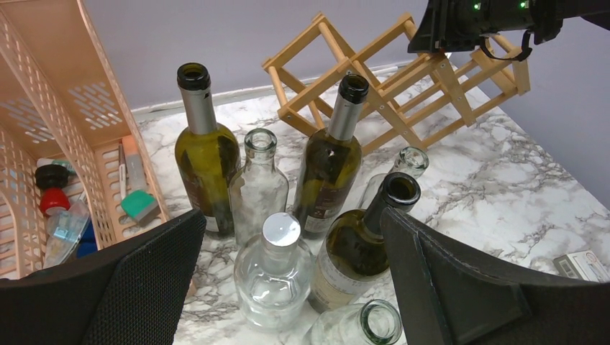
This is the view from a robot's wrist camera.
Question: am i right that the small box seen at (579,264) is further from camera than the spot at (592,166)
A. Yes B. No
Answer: B.

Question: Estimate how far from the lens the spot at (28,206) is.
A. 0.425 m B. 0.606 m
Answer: A.

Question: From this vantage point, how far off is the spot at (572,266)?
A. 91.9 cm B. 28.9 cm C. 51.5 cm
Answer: C.

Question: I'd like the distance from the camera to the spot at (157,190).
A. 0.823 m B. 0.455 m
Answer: B.

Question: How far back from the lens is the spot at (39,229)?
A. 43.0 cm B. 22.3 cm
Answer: A.

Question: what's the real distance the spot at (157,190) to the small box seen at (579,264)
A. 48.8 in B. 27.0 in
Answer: B.

